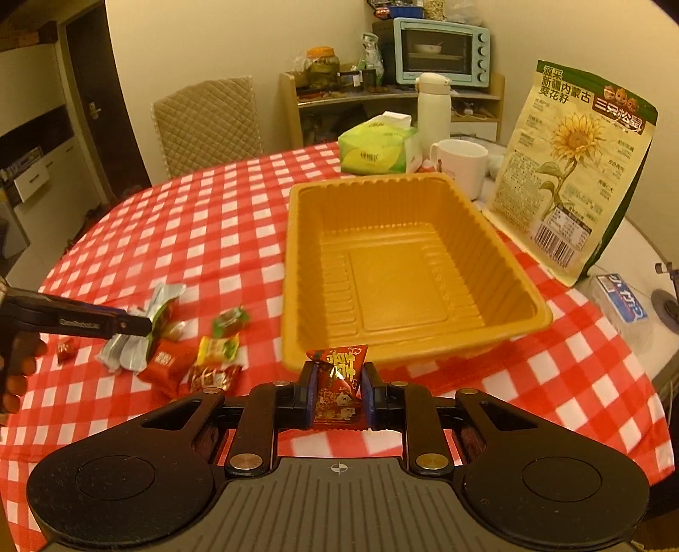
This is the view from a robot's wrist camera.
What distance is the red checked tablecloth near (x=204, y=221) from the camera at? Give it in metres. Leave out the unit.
0.501
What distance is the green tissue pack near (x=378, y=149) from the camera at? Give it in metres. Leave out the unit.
0.506
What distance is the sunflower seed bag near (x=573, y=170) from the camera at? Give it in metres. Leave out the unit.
0.286
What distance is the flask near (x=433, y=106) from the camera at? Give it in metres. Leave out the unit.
0.517
